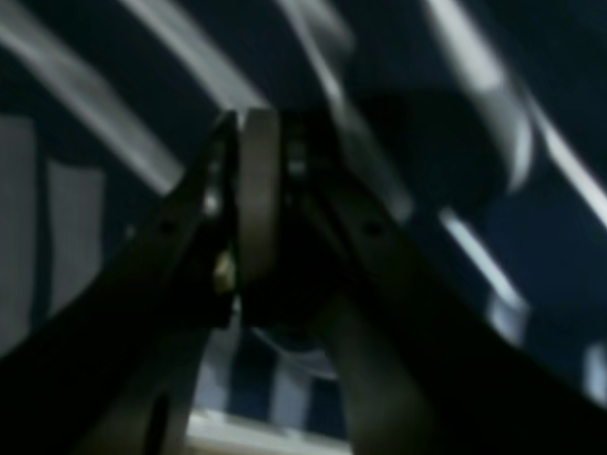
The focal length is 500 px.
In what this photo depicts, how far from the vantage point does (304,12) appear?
0.127 metres

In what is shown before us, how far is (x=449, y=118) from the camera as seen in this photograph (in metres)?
0.132

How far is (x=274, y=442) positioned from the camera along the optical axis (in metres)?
0.187

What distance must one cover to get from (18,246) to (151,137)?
7.0 centimetres

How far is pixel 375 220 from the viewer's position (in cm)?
8.4

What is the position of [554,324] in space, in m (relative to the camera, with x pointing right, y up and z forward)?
(0.071, -0.027, 0.149)

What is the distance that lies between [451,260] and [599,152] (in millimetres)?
46

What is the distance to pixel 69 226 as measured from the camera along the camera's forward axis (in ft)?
0.545

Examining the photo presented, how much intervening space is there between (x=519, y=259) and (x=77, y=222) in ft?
0.453

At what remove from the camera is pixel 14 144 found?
15.7cm

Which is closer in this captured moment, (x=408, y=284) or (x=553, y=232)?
(x=408, y=284)

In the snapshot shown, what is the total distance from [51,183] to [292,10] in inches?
3.84

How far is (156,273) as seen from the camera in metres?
0.071

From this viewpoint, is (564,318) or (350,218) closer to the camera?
(350,218)

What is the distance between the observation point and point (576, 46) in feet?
0.394

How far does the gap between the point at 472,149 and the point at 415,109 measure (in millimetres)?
18

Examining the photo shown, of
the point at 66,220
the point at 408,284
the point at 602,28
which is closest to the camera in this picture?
the point at 408,284

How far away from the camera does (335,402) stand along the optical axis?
0.576 feet

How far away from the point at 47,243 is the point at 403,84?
0.130m

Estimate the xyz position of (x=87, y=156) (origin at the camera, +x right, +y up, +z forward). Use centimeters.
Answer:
(-6.9, 2.3, 15.4)

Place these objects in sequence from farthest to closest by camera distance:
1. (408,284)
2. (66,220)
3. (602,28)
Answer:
(66,220), (602,28), (408,284)

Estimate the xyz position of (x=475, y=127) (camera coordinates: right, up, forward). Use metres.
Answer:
(0.044, 0.026, 0.131)

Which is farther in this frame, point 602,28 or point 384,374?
point 602,28
